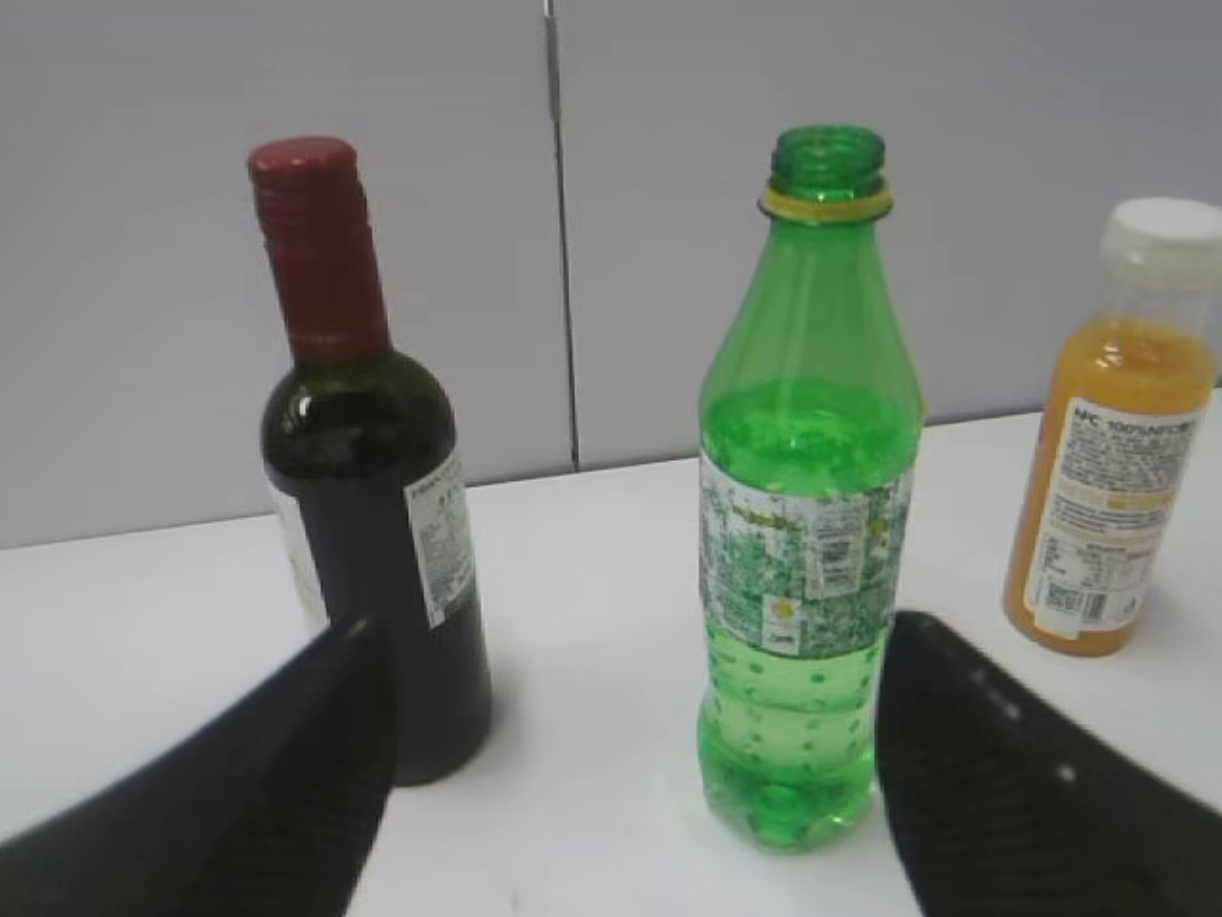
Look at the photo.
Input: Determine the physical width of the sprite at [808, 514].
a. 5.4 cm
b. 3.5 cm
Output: a
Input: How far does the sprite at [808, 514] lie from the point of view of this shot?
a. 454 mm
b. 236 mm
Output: b
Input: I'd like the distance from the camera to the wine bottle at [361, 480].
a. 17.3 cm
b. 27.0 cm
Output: b
